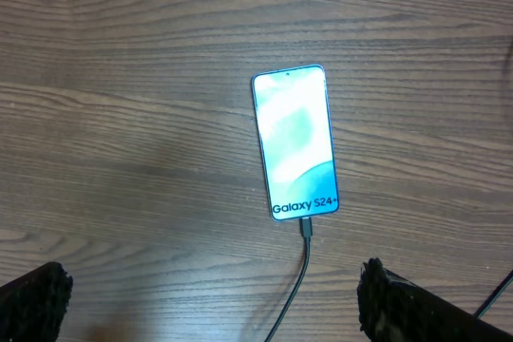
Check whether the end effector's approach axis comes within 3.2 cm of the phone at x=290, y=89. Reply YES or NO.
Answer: NO
